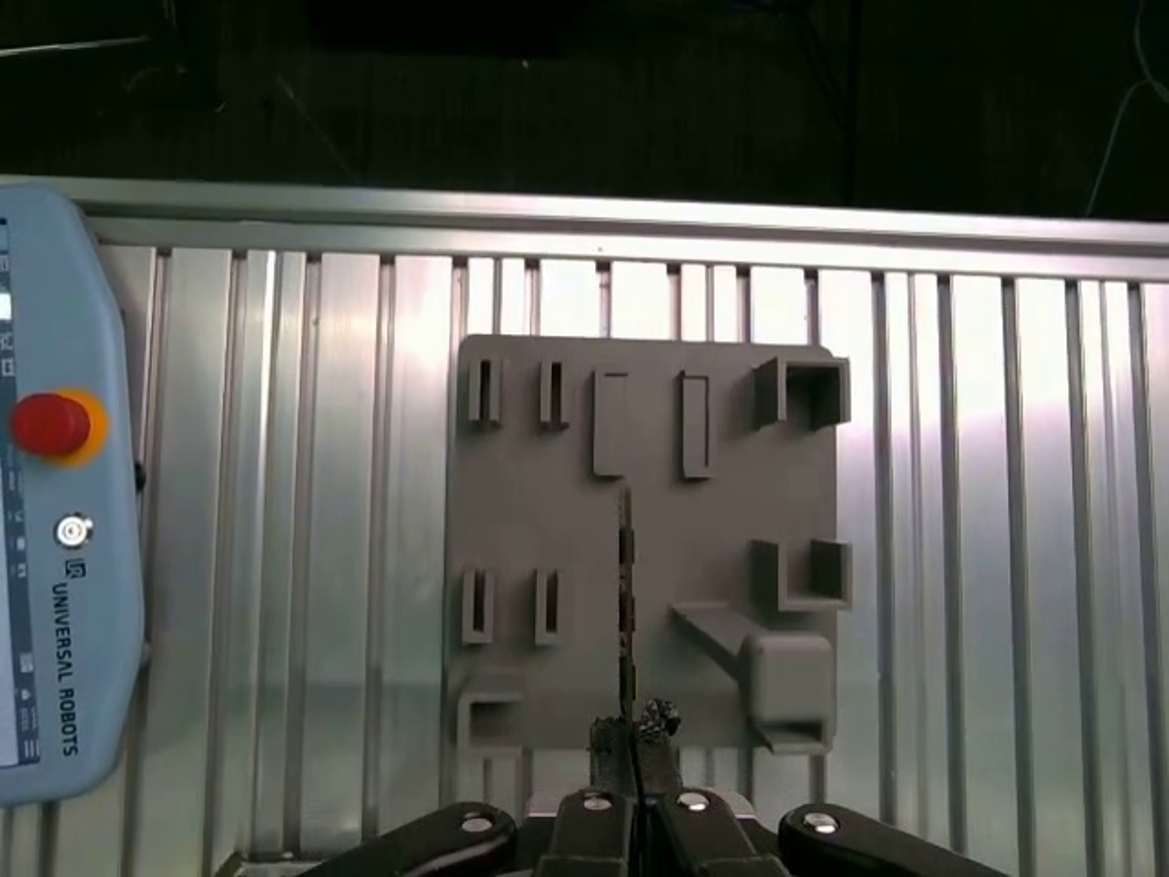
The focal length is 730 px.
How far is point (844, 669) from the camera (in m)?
0.392
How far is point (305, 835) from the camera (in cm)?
36.7
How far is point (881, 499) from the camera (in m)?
0.401
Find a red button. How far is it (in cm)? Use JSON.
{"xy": [50, 424], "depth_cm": 32.0}
